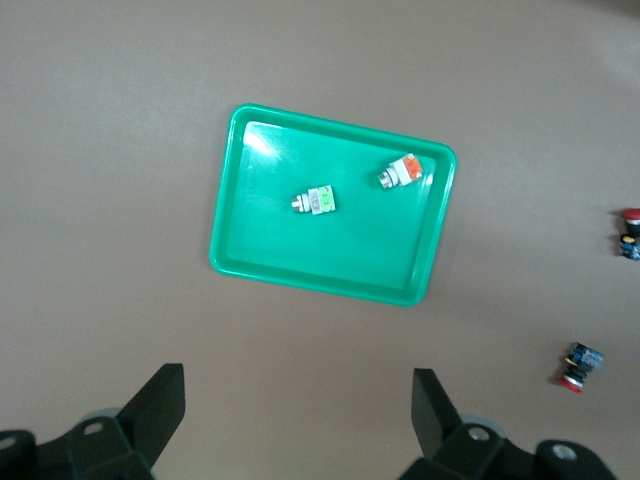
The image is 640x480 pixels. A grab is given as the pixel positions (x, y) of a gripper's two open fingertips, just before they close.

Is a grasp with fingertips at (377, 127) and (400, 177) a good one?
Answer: No

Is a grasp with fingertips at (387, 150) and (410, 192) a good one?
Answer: Yes

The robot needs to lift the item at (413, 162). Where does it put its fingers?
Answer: [[388, 156], [405, 189]]

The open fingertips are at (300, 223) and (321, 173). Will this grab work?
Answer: Yes

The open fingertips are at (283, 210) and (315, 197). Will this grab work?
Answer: No

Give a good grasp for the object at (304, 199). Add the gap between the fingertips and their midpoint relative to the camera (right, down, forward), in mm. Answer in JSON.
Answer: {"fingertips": [[308, 182], [316, 218]], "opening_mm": 56, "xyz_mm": [-16, -66, 591]}

